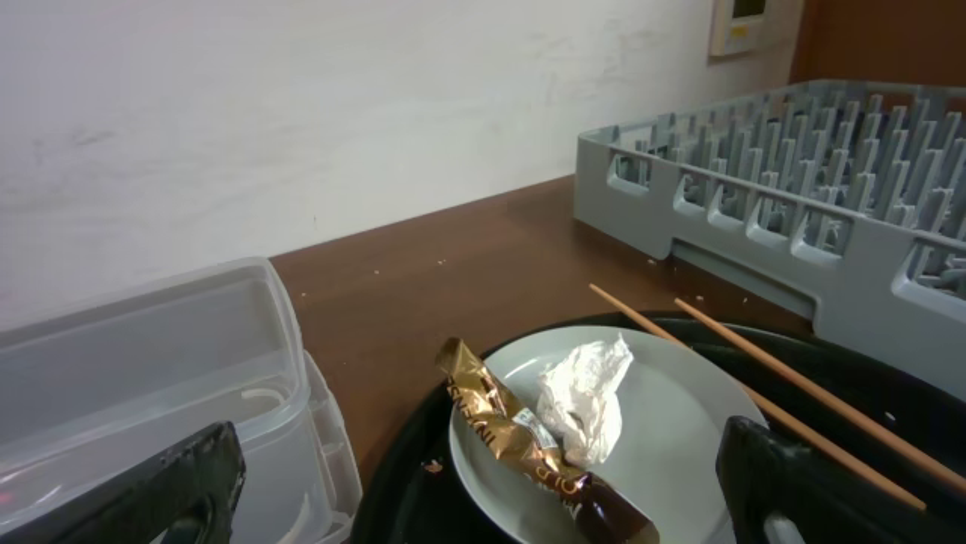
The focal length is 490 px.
- the plate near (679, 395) left/right from fingers: right 13.5 centimeters
- the gold foil wrapper vs the white napkin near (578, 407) nearest fingers: the gold foil wrapper
- fingertips to the plate along approach axis: 19.5 centimeters
